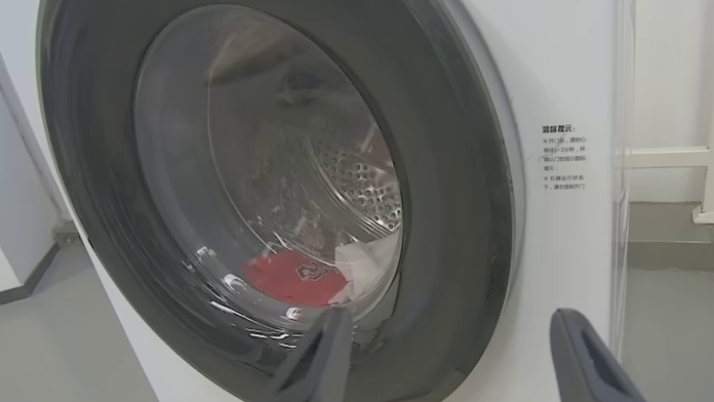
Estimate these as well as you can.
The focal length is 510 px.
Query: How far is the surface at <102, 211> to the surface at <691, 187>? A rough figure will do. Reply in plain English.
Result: The distance from the surface at <102, 211> to the surface at <691, 187> is 113 cm.
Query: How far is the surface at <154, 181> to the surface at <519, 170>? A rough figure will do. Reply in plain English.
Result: The distance from the surface at <154, 181> to the surface at <519, 170> is 37 cm.
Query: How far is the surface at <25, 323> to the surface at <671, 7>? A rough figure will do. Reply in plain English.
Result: The distance from the surface at <25, 323> to the surface at <671, 7> is 172 cm.
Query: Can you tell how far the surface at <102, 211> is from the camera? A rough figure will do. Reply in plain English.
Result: In this image, the depth of the surface at <102, 211> is roughly 54 cm.
